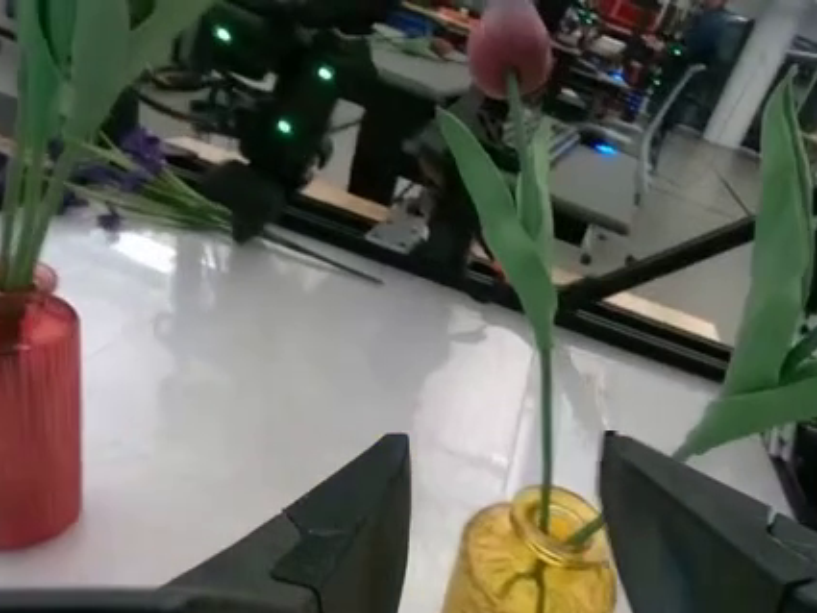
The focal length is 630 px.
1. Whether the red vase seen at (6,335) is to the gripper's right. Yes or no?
No.
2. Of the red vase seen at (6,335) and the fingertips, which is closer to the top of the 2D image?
The red vase seen at (6,335).
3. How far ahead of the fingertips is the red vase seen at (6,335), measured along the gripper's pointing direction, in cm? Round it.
Approximately 14 cm.
